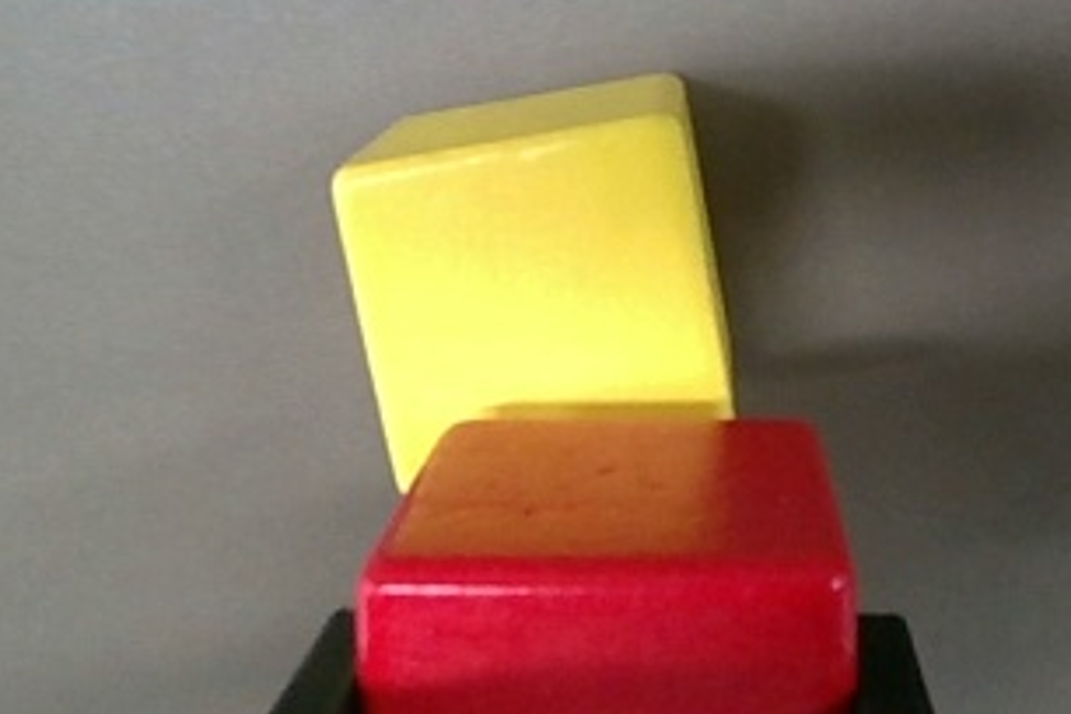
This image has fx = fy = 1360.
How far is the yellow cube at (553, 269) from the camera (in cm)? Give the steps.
Real size: about 4.9 cm
Edges: (359, 313), (707, 235)
Apparent size = sqrt((707 - 359)^2 + (313 - 235)^2) = 357 px
Depth = focal length * real size / apparent size = 1360 * 4.9 / 357 = 18.7 cm
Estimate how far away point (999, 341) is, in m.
0.241
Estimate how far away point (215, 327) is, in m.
0.238
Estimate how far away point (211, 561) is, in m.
0.247
